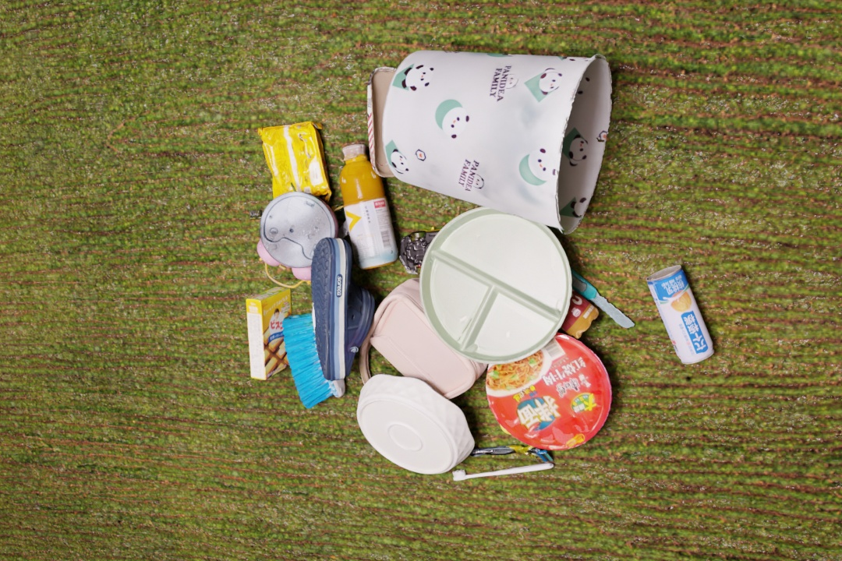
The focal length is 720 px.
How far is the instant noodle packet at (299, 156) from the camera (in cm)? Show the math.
Edges: (311, 121), (326, 201)
Actual span ≈ 13.0 cm
Apparent span = sqrt((326 - 311)^2 + (201 - 121)^2) = 81 px
Depth = focal length * actual span / apparent span = 720 * 13.0 / 81 = 115.6 cm
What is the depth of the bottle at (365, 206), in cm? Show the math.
Edges: (350, 143), (377, 267)
Actual span ≈ 19.5 cm
Apparent span = sqrt((377 - 350)^2 + (267 - 143)^2) = 127 px
Depth = focal length * actual span / apparent span = 720 * 19.5 / 127 = 110.6 cm
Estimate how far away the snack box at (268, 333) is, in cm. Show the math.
Edges: (267, 290), (270, 376)
Actual span ≈ 14.6 cm
Apparent span = sqrt((270 - 267)^2 + (376 - 290)^2) = 86 px
Depth = focal length * actual span / apparent span = 720 * 14.6 / 86 = 122.2 cm
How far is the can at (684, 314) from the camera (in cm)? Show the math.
Edges: (663, 269), (700, 361)
Actual span ≈ 14.3 cm
Apparent span = sqrt((700 - 663)^2 + (361 - 269)^2) = 99 px
Depth = focal length * actual span / apparent span = 720 * 14.3 / 99 = 104.0 cm
